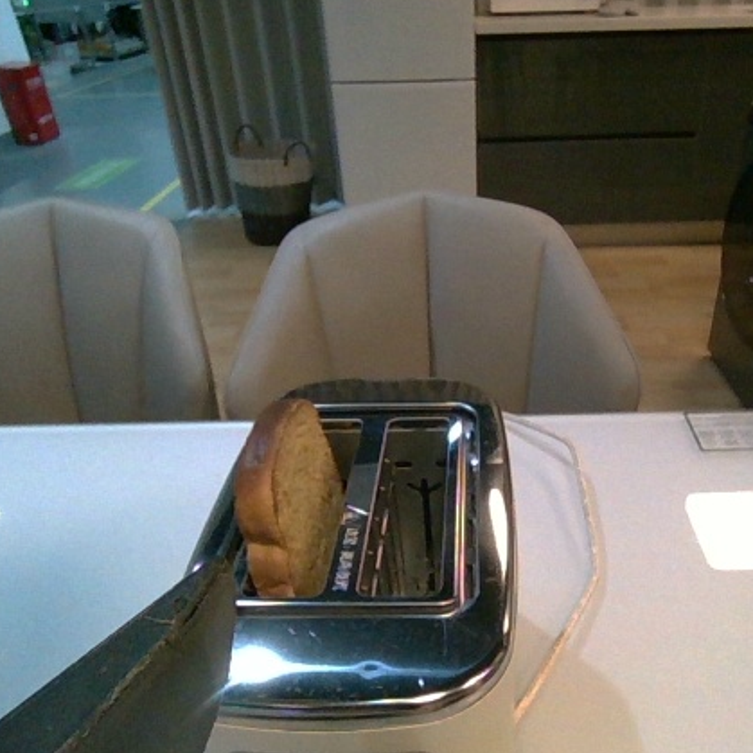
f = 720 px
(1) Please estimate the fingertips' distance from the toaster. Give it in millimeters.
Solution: Estimated at 195 mm.
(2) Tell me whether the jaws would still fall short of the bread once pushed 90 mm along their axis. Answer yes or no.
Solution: yes
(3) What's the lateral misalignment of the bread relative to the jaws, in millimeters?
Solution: Best guess: 93 mm to the left.
